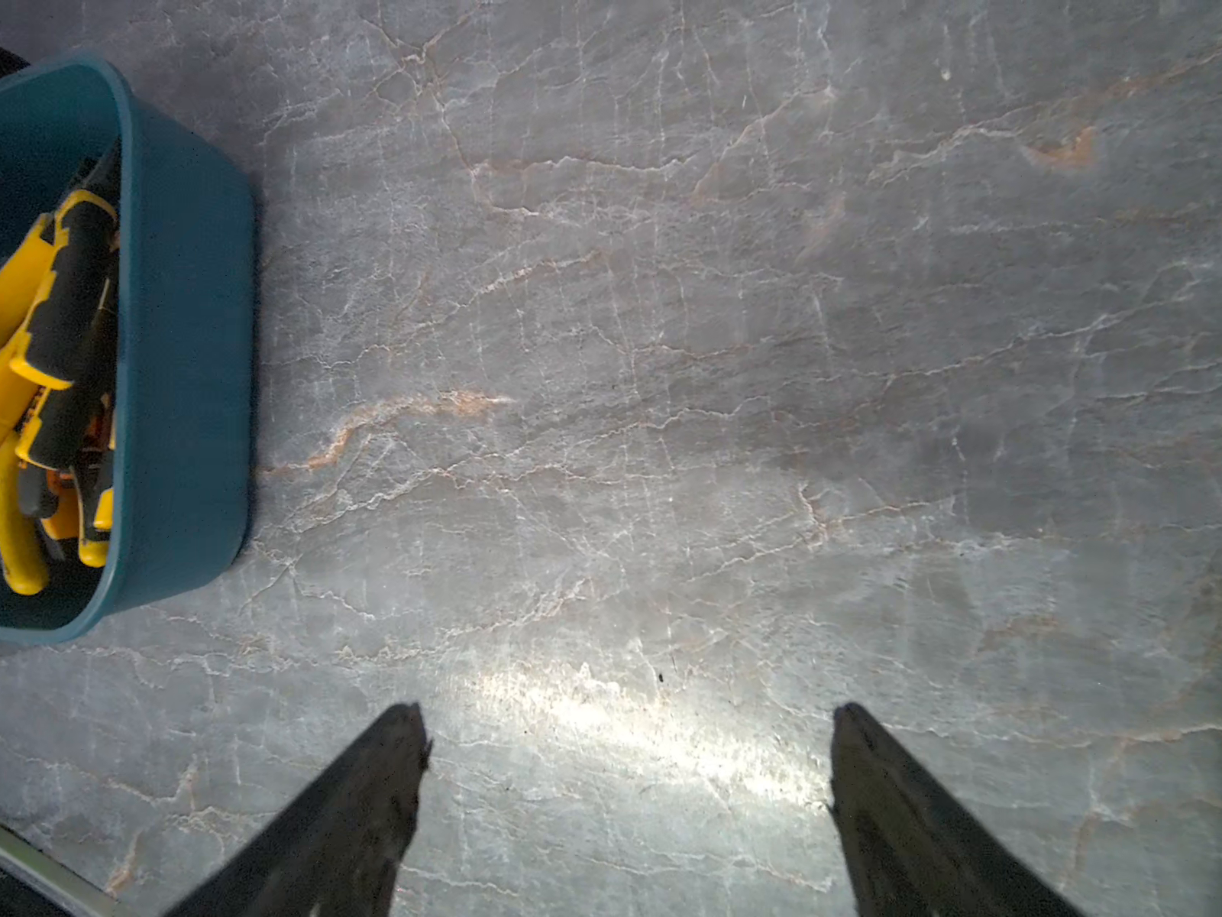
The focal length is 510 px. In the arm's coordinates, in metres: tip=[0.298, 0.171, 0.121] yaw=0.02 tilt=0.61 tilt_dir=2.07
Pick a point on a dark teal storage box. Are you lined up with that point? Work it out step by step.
Dark teal storage box: at (46, 116)
Going straight down, the gripper lands at: (707, 605)
Error right in the image ≈ -0.325 m
Error up in the image ≈ 0.217 m
Image right, in the arm's axes = (cos(yaw), sin(yaw)) = (cos(0.02), sin(0.02)) = (1.000, 0.020)
Image up, in the arm's axes = (-sin(yaw), cos(yaw)) = (-0.020, 1.000)
Move = error right × image right + error up × image up = -0.325 × (1.000, 0.020) + 0.217 × (-0.020, 1.000) = (-0.329, 0.210) m
Goal = tip + move = (0.298, 0.171) + (-0.329, 0.210) = (-0.031, 0.381) m
Distance to move = √((-0.329)² + 0.210²) = 0.390 m
Lined up (within 0.02 m)? 0.390 ≥ 0.02, so no
